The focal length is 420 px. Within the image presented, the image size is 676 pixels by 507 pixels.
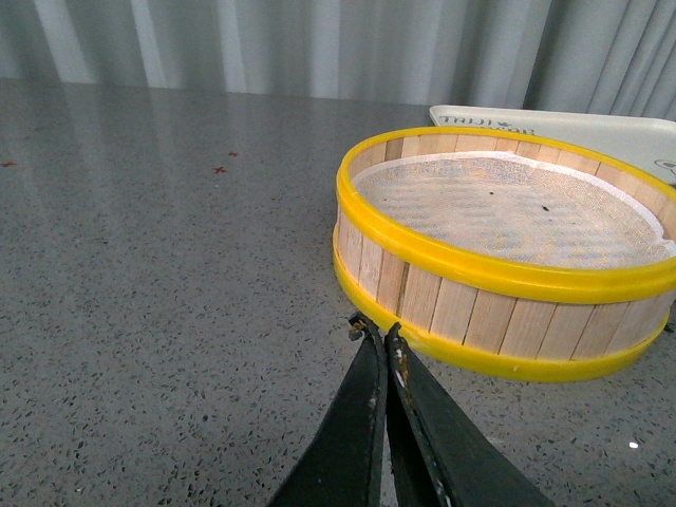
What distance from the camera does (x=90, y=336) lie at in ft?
0.749

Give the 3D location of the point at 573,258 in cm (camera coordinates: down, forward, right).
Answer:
(-0.1, 26.1, 14.6)

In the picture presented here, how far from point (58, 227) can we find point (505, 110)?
613 mm

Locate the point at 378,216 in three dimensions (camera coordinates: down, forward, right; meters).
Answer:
(-0.023, 0.219, 0.021)

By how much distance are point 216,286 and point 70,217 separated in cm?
16.4

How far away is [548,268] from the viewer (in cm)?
18.4

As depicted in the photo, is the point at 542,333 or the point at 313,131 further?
the point at 313,131

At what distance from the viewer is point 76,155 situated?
0.452 m

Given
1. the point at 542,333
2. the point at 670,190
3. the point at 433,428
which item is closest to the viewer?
the point at 433,428

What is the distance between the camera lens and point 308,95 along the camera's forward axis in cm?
72.5

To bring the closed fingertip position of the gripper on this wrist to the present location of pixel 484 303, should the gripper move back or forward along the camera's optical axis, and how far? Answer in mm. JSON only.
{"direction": "forward", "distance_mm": 95}

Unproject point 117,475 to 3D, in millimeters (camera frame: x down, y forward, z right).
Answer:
(86, 166, -87)

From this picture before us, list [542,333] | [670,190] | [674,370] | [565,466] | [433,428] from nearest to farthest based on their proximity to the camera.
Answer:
1. [433,428]
2. [565,466]
3. [542,333]
4. [674,370]
5. [670,190]

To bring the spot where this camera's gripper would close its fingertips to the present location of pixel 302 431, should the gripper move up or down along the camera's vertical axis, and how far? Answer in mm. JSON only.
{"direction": "down", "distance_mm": 54}

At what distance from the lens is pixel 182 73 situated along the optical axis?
69.6cm

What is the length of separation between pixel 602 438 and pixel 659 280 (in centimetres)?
7.6

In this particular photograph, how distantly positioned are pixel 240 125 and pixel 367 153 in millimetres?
318

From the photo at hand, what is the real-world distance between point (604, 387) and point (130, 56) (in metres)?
0.792

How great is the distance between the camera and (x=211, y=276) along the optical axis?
279mm

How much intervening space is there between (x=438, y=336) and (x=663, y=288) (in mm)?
105

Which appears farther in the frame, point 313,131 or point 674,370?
point 313,131

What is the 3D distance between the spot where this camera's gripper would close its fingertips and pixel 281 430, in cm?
10.5

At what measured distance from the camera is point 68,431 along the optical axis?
181mm

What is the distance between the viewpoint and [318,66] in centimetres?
68.1

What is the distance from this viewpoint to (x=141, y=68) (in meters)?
0.704

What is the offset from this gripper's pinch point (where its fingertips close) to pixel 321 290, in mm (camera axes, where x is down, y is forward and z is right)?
(-1, 169, -19)

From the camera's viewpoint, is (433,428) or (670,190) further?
(670,190)
